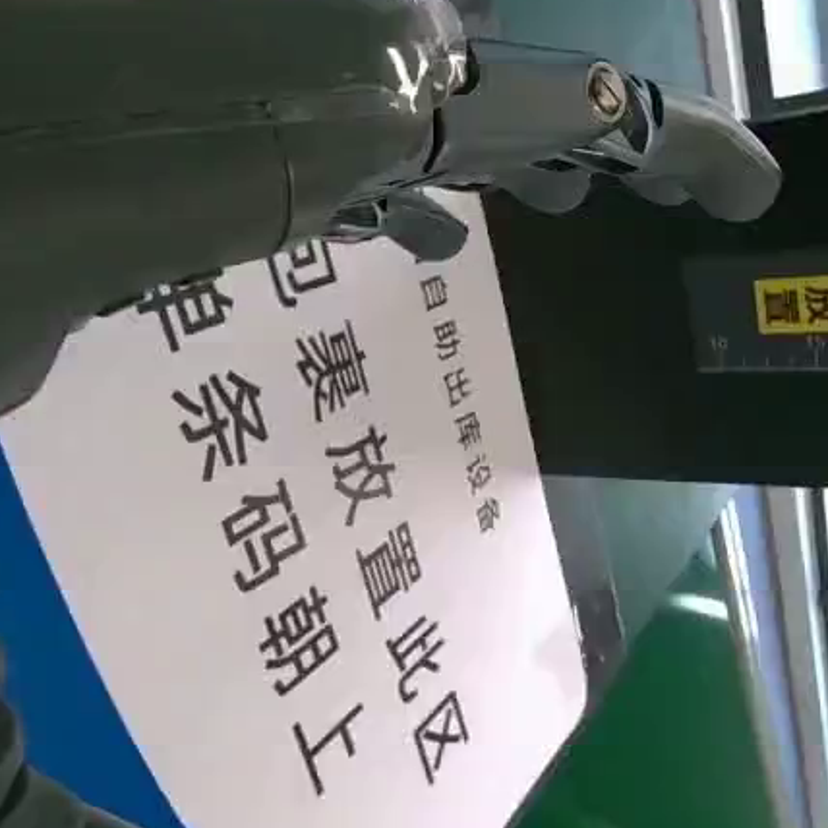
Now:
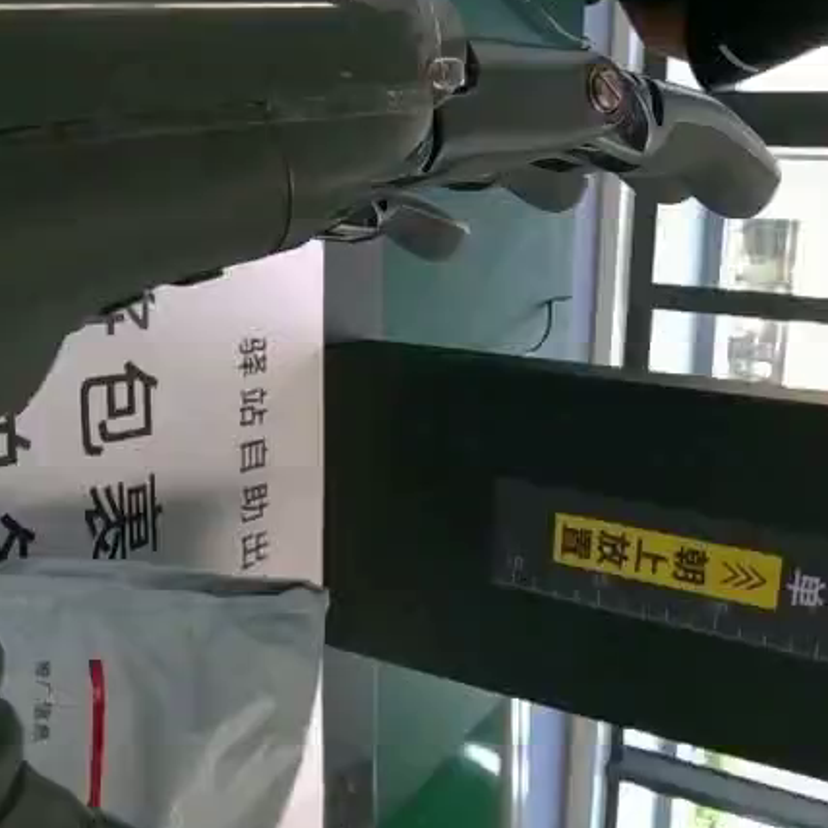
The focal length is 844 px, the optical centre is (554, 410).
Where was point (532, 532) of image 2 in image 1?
[732, 309]
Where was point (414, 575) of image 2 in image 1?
[617, 384]
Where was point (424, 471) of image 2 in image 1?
[604, 274]
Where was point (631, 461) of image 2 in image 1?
[826, 203]
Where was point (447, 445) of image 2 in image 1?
[623, 241]
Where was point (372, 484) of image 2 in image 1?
[554, 303]
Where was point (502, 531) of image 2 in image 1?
[698, 315]
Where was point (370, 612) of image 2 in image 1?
[580, 432]
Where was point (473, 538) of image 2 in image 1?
[669, 331]
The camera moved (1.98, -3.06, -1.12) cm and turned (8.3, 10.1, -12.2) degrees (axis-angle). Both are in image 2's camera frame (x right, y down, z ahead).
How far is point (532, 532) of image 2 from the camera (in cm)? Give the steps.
In image 1: (732, 309)
Lens distortion: small
With the camera's turn undone = (732, 309) rotated by (-8.3, -10.1, 12.2) degrees = (585, 455)
Disparity in y = 455 - 532 = -77 px
Pixels from centre = 455 - 410 = 45 px
Depth = (focal length × move down - pixels from centre × move ahead) / disparity = (844 × (-3.06) - 45 × (-1.12)) / (-77) = (-2582.64 - (-50.4)) / (-77) = -2532.24 / (-77) = 32.9 cm
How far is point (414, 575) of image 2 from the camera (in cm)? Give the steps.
In image 1: (617, 384)
Lens distortion: small
With the camera's turn undone = (617, 384) rotated by (-8.3, -10.1, 12.2) degrees = (460, 504)
Disparity in y = 504 - 575 = -71 px
Pixels from centre = 504 - 410 = 94 px
Depth = (focal length × move down - pixels from centre × move ahead) / disparity = (844 × (-3.06) - 94 × (-1.12)) / (-71) = (-2582.64 - (-105.28)) / (-71) = -2477.36 / (-71) = 34.9 cm
